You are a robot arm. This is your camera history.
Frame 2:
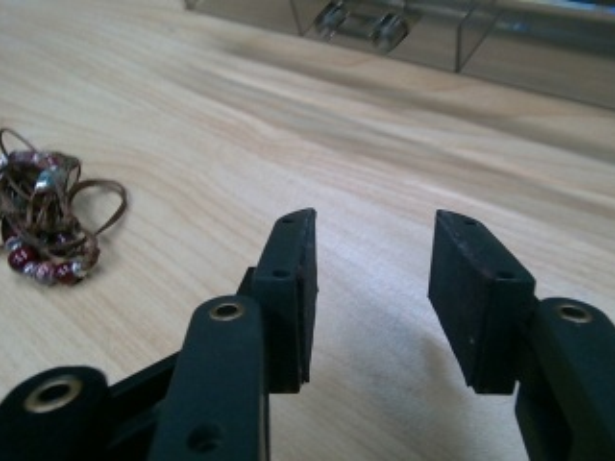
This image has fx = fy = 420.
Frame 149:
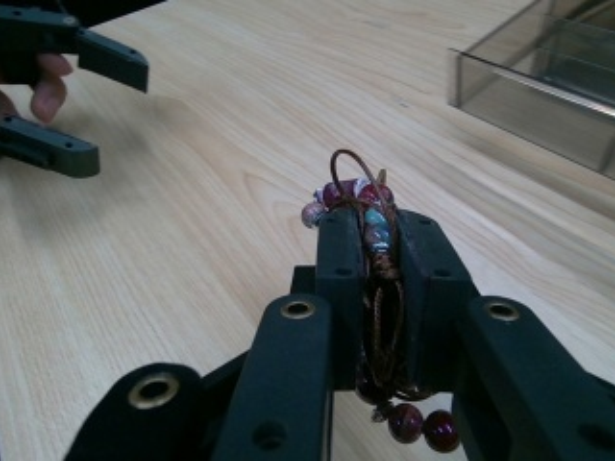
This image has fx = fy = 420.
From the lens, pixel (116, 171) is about 25.6 cm away.
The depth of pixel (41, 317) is 18.9 cm.
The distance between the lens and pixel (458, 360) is 7.5 cm.
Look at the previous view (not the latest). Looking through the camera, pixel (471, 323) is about 7.5 cm away.
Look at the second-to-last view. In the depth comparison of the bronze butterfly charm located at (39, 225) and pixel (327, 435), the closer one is pixel (327, 435).
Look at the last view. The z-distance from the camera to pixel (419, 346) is 7.8 cm.
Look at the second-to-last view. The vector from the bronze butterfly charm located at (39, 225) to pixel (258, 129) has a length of 9.2 cm.
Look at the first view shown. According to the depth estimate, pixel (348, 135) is 17.6 cm from the camera.
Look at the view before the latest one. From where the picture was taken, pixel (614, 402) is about 4.7 cm away.
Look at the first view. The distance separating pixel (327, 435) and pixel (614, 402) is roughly 7.3 cm.
